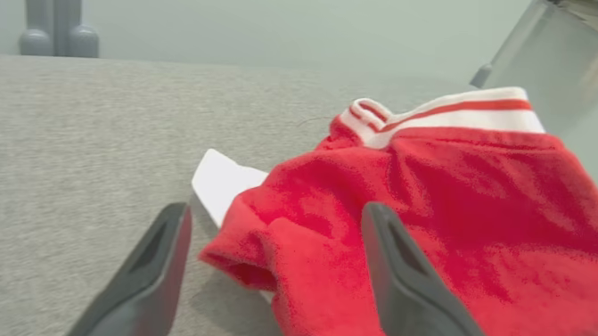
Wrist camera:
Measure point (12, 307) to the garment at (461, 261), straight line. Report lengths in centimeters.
approximately 17.3 cm
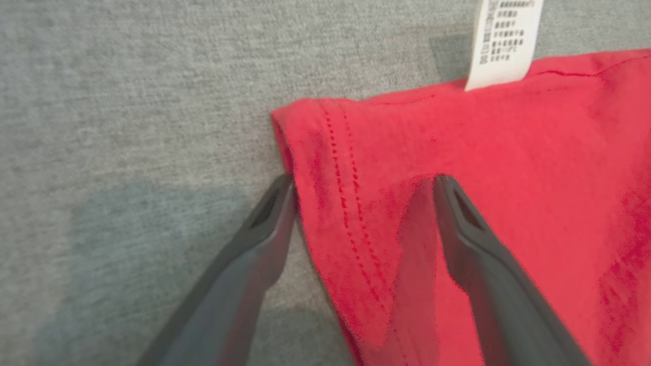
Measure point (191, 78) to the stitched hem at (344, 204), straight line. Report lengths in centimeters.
approximately 5.4 cm
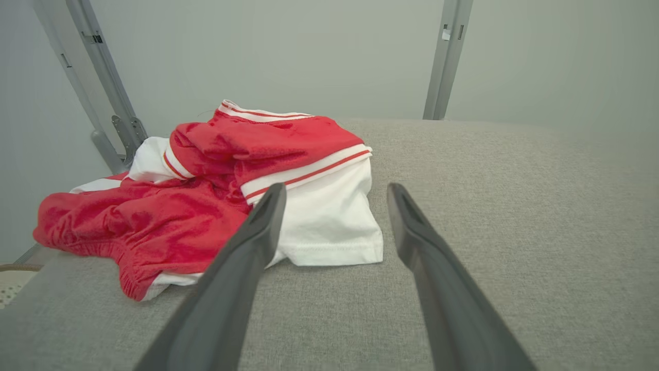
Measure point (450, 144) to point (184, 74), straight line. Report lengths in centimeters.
approximately 78.0 cm
